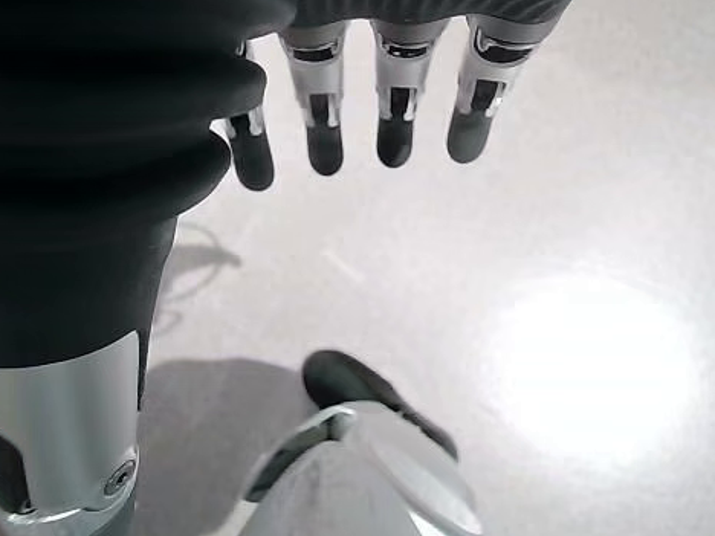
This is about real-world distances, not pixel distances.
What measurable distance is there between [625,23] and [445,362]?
1.591 feet

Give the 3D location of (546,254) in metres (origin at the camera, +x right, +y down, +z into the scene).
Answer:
(0.224, -0.017, 0.551)

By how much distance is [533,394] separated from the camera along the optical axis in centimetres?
53.6

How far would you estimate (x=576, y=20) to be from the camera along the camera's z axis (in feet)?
1.898

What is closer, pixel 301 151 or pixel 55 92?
pixel 55 92

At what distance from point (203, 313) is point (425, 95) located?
0.396 meters

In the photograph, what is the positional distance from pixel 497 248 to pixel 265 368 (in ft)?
1.034

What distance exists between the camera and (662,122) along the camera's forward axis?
0.551 metres

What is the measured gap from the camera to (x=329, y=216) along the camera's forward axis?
1.929 feet

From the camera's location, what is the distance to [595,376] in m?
0.530

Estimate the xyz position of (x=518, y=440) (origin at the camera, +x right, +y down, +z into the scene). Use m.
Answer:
(0.179, 0.190, 0.533)

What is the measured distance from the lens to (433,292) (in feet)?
1.847

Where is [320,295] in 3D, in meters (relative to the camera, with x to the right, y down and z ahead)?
(-0.045, 0.033, 0.578)

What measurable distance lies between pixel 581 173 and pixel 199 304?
0.496 metres

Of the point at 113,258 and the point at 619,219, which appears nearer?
the point at 113,258

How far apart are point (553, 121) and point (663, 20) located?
0.194m

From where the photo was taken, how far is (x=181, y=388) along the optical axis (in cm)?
58.5

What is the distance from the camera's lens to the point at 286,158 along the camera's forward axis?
1.979 ft

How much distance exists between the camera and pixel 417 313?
56.2cm

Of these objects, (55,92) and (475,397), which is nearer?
(55,92)

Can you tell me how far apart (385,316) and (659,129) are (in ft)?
1.316
